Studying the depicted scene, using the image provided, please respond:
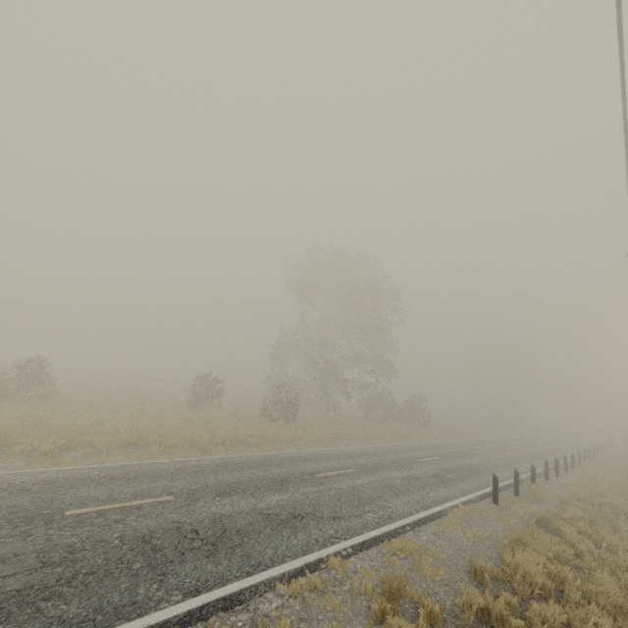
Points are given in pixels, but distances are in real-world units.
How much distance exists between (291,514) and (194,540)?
2603 millimetres

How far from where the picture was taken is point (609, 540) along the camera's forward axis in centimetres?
863

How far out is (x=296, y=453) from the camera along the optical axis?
14.8 metres

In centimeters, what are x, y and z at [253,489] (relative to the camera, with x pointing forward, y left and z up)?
(935, 180, -522)

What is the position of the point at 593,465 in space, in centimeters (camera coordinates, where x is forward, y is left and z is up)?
(2397, -2131, -1157)

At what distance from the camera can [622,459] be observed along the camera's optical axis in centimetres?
2709

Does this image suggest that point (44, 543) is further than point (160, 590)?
Yes

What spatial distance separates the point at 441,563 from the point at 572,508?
25.4 ft

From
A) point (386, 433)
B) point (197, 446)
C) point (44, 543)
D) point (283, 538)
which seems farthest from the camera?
point (386, 433)

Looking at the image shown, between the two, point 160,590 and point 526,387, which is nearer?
point 160,590

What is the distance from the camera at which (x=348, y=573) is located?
6.27 meters

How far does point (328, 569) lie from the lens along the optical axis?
6262 millimetres

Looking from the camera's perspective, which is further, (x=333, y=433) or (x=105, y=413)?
(x=333, y=433)

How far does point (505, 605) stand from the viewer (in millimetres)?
5555

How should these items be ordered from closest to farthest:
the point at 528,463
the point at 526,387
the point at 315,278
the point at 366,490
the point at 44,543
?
the point at 44,543 < the point at 366,490 < the point at 528,463 < the point at 315,278 < the point at 526,387

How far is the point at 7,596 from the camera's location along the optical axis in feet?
14.2

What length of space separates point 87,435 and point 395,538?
12.7m

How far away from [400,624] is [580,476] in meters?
21.9

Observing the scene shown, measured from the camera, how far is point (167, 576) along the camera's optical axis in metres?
5.20

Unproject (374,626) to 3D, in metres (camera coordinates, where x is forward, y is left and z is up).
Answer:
(4.98, -0.96, -4.96)
